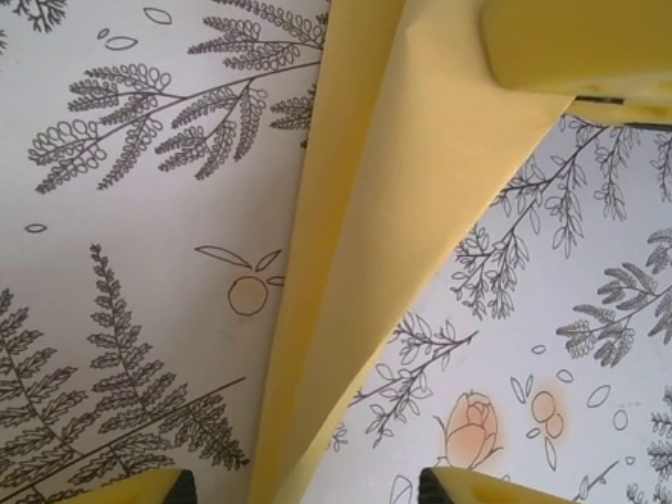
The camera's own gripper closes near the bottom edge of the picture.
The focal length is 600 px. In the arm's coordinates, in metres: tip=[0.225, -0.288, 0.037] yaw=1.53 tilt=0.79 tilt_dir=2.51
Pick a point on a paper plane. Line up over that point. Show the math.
Paper plane: at (390, 168)
Spot straight below the gripper: (277, 484)
Error right in the picture ≈ 0.012 m
Error up in the picture ≈ 0.053 m
Picture right, in the arm's axes = (cos(yaw), sin(yaw)) = (cos(1.53), sin(1.53)) = (0.041, 0.999)
Picture up, in the arm's axes = (-sin(yaw), cos(yaw)) = (-0.999, 0.041)
Move = error right × picture right + error up × picture up = 0.012 × (0.041, 0.999) + 0.053 × (-0.999, 0.041) = (-0.052, 0.014) m
Target = tip + move = (0.225, -0.288) + (-0.052, 0.014) = (0.173, -0.274) m
Length of the move = √((-0.052)² + 0.014²) = 0.054 m
Already lined up (within 0.02 m)? 0.054 ≥ 0.02, so no
